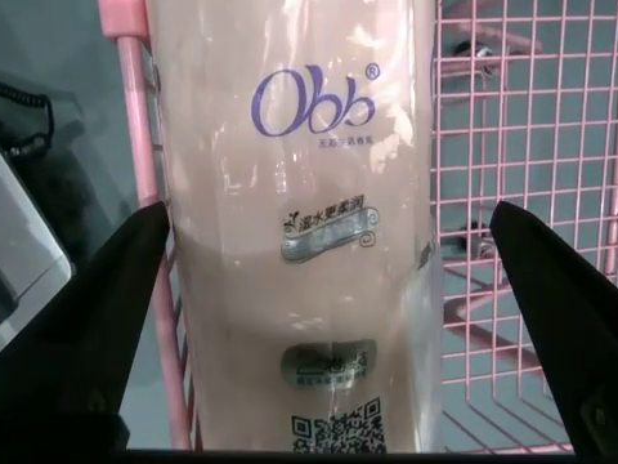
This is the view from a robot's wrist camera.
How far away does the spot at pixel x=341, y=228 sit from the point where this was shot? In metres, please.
approximately 0.119 m
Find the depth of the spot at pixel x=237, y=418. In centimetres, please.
approximately 12.9 cm
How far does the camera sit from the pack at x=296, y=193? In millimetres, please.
approximately 116 mm
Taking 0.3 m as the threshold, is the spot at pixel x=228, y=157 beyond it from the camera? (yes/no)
no
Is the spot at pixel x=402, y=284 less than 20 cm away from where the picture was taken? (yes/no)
yes
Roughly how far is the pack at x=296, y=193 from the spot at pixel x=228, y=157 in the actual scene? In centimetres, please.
approximately 2.1 cm
